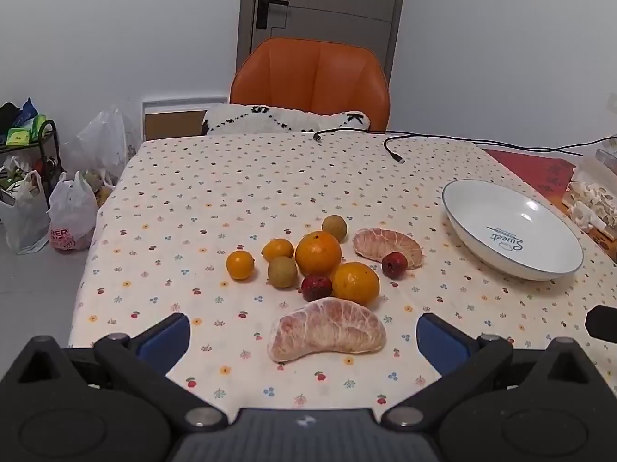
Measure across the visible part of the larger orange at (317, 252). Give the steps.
True size ≈ 4.0 cm
Edges: (295, 254), (341, 251)
Size in pixels = √((341 − 295)² + (254 − 251)²) = 46 px
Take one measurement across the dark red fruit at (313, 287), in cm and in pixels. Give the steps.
True size ≈ 2.5 cm
Edges: (301, 290), (331, 283)
Size in pixels = √((331 − 301)² + (290 − 283)²) = 31 px
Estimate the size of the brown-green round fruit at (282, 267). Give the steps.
True size ≈ 2.7 cm
Edges: (282, 256), (282, 288)
Size in pixels = 288 − 256 = 32 px
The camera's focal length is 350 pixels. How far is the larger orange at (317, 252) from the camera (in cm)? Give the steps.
Depth = focal length × true size ÷ size in pixels = 350 × 4.0 ÷ 46 = 30.4 cm
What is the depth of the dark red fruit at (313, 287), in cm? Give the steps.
Depth = focal length × true size ÷ size in pixels = 350 × 2.5 ÷ 31 = 28.2 cm
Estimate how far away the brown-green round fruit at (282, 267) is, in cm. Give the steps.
Depth = focal length × true size ÷ size in pixels = 350 × 2.7 ÷ 32 = 29.5 cm
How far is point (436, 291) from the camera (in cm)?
30.9
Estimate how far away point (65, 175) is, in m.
1.307
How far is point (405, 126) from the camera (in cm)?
173.4
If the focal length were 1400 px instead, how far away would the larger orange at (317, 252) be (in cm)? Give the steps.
Depth = focal length × true size ÷ size in pixels = 1400 × 4.0 ÷ 46 = 121.7 cm
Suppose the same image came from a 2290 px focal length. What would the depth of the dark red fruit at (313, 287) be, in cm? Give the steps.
Depth = focal length × true size ÷ size in pixels = 2290 × 2.5 ÷ 31 = 184.7 cm
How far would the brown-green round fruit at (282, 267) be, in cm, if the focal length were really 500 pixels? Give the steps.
Depth = focal length × true size ÷ size in pixels = 500 × 2.7 ÷ 32 = 42.2 cm
